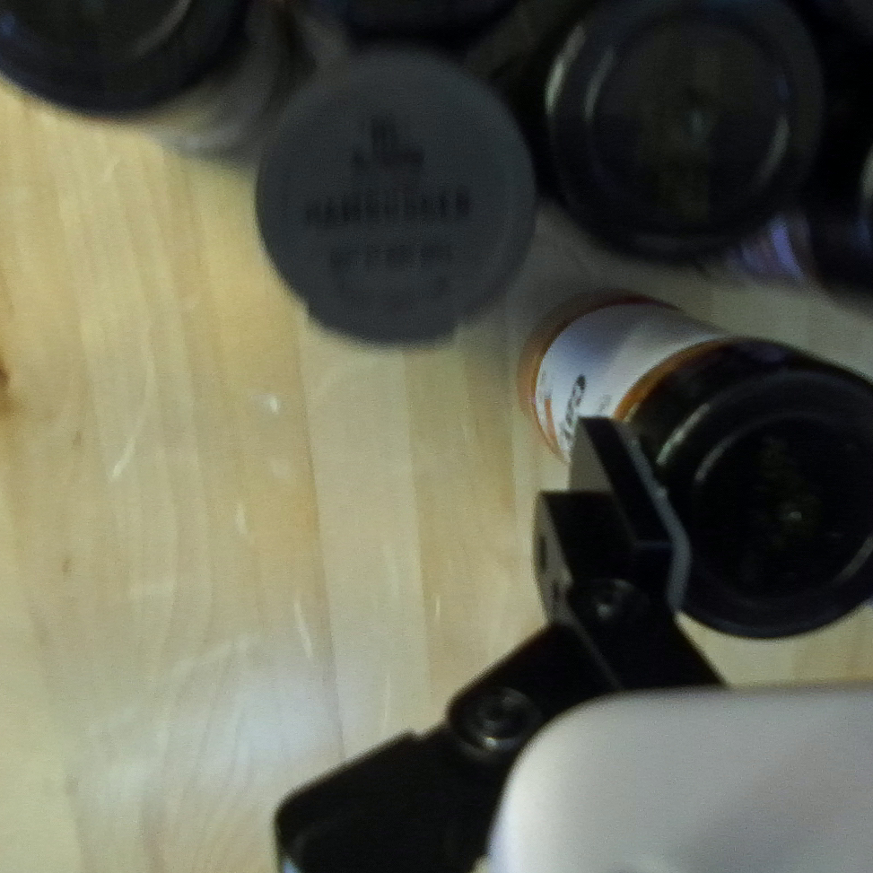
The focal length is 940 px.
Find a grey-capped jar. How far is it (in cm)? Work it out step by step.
Location: (395, 194)
Edge pixels: (305, 87), (487, 305)
Size in the image = sqrt((487 - 305)^2 + (305 - 87)^2) = 284 px
Physical size ≈ 4.0 cm
Distance from the camera = focal length * physical size / size in the image = 940 * 4.0 / 284 = 13.2 cm
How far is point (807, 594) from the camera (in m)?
0.145
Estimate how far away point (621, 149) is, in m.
0.141
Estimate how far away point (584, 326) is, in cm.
21.7
